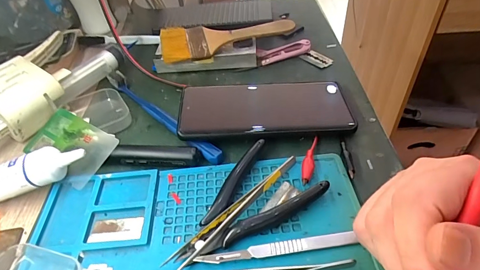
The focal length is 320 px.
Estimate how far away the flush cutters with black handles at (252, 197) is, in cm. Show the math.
Edge pixels: (176, 269), (313, 174)
Real span across the view ≈ 12.8 cm
Apparent span = √((313 − 176)² + (269 − 174)²) = 167 px
Depth = focal length × real span ÷ apparent span = 320 × 12.8 ÷ 167 = 24.5 cm
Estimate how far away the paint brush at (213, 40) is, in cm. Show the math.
Edge pixels: (159, 35), (296, 25)
Real span across the view ≈ 16.8 cm
Apparent span = √((296 − 159)² + (35 − 25)²) = 137 px
Depth = focal length × real span ÷ apparent span = 320 × 16.8 ÷ 137 = 39.2 cm
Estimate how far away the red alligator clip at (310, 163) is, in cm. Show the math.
Edge pixels: (314, 137), (308, 182)
Real span across the view ≈ 3.9 cm
Apparent span = √((314 − 308)² + (182 − 137)²) = 45 px
Depth = focal length × real span ÷ apparent span = 320 × 3.9 ÷ 45 = 27.7 cm
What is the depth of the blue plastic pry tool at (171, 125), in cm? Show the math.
Edge pixels: (126, 85), (222, 161)
Real span across the view ≈ 12.5 cm
Apparent span = √((222 − 126)² + (161 − 85)²) = 122 px
Depth = focal length × real span ÷ apparent span = 320 × 12.5 ÷ 122 = 32.8 cm
